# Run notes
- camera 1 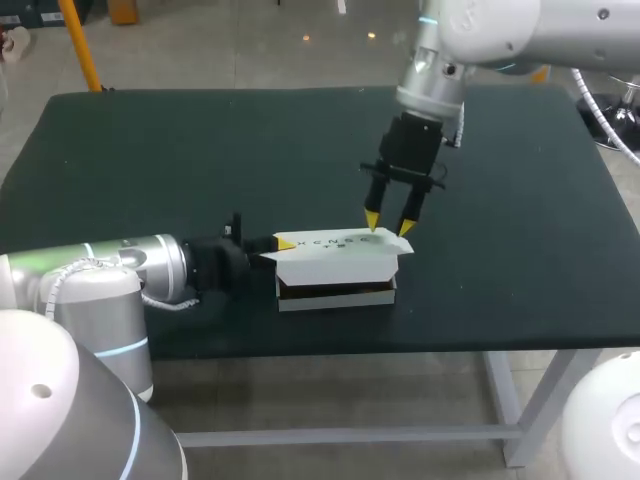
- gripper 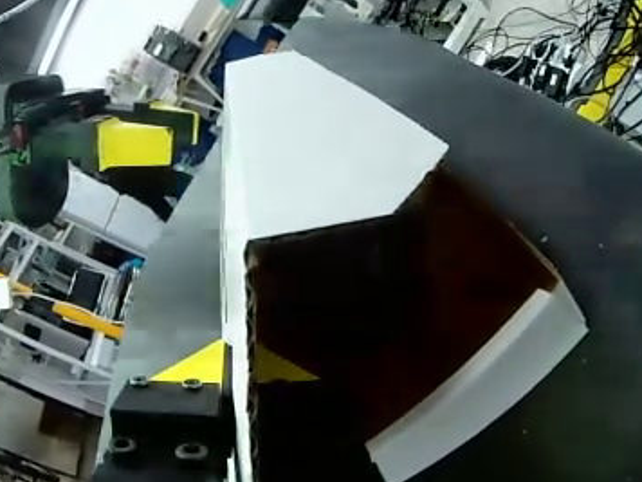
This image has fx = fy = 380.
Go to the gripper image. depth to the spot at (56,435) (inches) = 123.0
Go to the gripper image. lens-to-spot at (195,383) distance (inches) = 3.4
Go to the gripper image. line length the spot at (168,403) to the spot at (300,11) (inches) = 50.4
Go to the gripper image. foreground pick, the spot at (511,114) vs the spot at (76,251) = spot at (511,114)
